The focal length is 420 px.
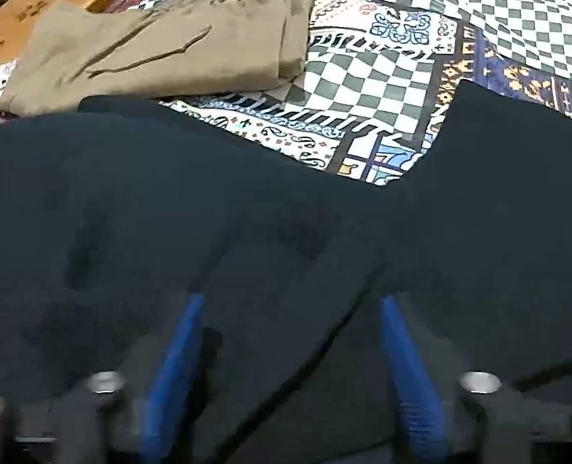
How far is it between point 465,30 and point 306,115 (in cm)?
16.6

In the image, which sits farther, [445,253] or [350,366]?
[445,253]

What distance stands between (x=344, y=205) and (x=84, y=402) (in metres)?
0.133

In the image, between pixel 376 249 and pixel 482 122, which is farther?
pixel 482 122

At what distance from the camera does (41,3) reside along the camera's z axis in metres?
0.650

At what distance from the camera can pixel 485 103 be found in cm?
22.8

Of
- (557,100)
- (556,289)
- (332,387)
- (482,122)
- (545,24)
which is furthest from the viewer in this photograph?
(545,24)

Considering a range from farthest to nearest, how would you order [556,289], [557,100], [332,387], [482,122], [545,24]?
[545,24] > [557,100] > [482,122] > [556,289] > [332,387]

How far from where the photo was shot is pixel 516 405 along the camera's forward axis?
0.068 meters

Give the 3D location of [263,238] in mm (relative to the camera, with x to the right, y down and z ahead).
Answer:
(-9, 3, 169)

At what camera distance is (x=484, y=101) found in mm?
229

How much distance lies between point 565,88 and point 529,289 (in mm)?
237

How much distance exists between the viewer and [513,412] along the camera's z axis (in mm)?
66

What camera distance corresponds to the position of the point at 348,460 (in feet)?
0.395

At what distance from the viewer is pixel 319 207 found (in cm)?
17.7

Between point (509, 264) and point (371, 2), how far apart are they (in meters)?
0.265

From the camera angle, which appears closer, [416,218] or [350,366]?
[350,366]

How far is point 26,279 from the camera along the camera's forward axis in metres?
0.160

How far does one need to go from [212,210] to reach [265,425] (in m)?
0.088

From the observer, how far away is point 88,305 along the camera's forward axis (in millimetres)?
153

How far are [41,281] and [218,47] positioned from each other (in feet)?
0.634

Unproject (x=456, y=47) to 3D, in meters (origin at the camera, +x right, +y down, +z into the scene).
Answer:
(0.135, -0.144, 0.287)

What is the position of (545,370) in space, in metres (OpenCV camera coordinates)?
(0.104, 0.057, 0.138)
